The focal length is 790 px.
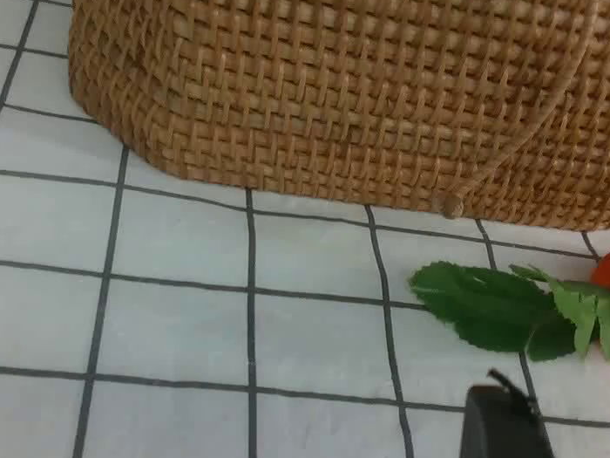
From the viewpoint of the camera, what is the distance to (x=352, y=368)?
0.818ft

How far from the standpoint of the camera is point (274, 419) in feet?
0.75

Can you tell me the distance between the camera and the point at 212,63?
0.827ft

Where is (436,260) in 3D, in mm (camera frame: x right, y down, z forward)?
(49, 12, 296)

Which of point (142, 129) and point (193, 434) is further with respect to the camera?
point (142, 129)

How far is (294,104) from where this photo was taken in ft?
0.86

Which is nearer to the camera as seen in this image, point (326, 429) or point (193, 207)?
point (326, 429)

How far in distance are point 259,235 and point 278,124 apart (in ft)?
0.14

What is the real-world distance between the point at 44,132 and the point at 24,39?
0.06 m

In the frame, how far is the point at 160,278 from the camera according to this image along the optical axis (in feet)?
0.84

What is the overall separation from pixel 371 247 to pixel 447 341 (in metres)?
0.05

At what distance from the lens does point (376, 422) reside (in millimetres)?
237

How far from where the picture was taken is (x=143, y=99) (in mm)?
276

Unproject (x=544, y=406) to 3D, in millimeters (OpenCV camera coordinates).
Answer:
(78, 58, 259)

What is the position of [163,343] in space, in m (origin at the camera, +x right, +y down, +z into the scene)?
(-0.043, 0.035, 0.238)

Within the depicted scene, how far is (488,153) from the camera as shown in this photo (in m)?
0.28

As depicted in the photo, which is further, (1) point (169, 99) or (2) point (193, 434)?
(1) point (169, 99)

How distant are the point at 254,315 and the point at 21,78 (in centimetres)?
14.2

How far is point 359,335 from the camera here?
0.853ft

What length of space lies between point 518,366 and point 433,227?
66 mm

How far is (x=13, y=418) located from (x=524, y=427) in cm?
15.2
